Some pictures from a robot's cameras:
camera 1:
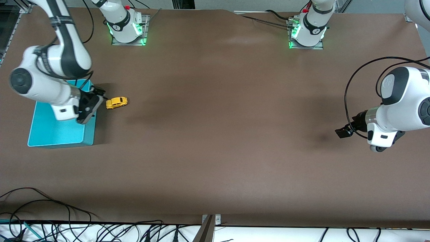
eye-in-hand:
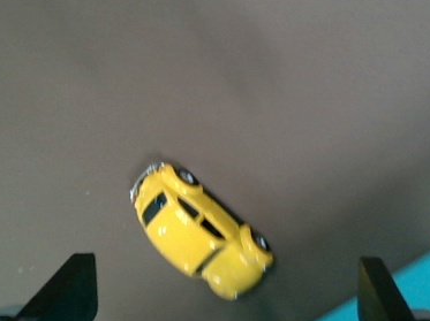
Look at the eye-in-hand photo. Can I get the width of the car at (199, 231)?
5 centimeters
